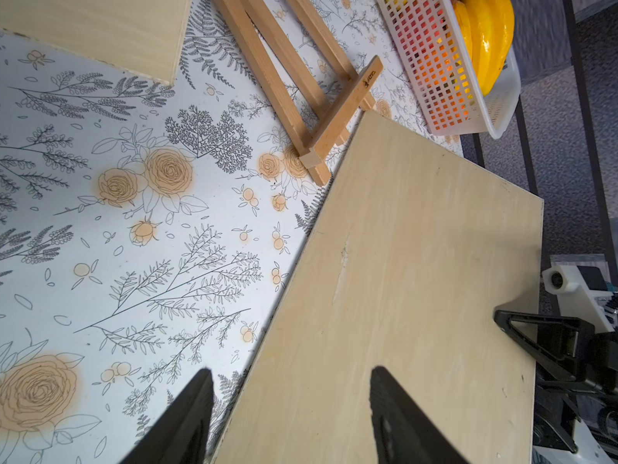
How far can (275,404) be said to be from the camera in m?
0.256

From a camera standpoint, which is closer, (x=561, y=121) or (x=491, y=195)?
(x=491, y=195)

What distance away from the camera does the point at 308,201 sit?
32.6 centimetres

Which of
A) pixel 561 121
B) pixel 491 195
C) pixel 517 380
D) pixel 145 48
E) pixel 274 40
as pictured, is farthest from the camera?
pixel 561 121

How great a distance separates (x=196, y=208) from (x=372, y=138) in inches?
10.58

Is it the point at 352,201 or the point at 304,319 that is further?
the point at 352,201

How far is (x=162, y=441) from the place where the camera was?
60 mm

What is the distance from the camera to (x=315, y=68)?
356 millimetres

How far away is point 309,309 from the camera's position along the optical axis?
0.292 metres

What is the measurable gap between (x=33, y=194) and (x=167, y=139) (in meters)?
0.103

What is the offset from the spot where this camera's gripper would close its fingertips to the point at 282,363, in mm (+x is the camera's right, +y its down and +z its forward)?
(-21, 76, 172)

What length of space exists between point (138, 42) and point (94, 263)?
14.8 cm

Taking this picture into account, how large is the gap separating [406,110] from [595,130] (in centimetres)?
36.0

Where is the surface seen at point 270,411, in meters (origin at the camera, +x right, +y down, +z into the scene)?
(-0.039, 0.164, 0.253)

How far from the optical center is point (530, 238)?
393 mm

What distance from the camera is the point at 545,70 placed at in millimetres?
560

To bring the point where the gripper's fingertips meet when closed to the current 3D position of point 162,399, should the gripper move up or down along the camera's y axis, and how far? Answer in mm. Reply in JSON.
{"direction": "down", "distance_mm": 79}

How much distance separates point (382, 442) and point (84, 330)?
0.210m

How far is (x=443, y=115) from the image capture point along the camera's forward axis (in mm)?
487

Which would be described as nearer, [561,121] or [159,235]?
[159,235]

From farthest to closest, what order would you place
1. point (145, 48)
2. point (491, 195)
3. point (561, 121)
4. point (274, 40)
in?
point (561, 121) > point (491, 195) > point (274, 40) > point (145, 48)

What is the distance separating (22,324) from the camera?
0.158 metres

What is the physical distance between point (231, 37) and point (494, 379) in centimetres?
46.9

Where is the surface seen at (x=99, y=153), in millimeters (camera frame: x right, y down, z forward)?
(-166, -58, 192)

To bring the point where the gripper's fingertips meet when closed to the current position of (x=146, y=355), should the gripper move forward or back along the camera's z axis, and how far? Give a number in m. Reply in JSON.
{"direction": "forward", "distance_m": 0.107}

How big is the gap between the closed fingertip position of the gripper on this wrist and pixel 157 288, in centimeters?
16.7

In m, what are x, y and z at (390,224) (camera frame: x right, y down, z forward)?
(0.105, -0.010, 0.352)
